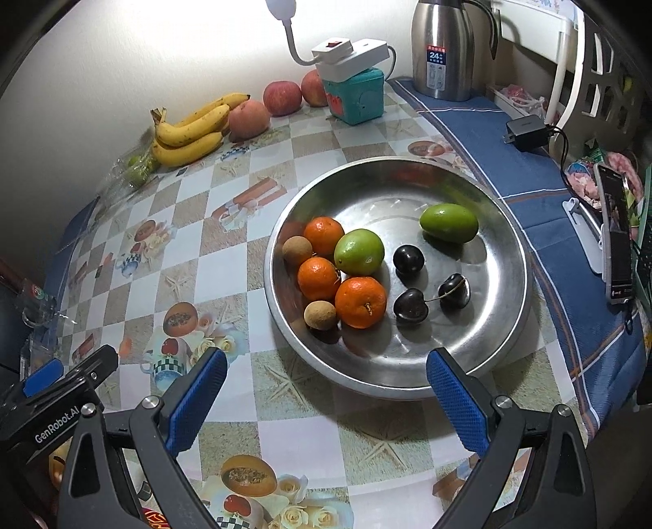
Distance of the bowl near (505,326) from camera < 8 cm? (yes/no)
no
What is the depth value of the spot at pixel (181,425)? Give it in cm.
6 cm
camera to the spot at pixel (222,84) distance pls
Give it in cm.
37 cm
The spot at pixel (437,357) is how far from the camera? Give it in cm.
10 cm
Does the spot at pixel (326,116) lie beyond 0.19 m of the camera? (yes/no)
yes
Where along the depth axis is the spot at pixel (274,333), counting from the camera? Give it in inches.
9 in
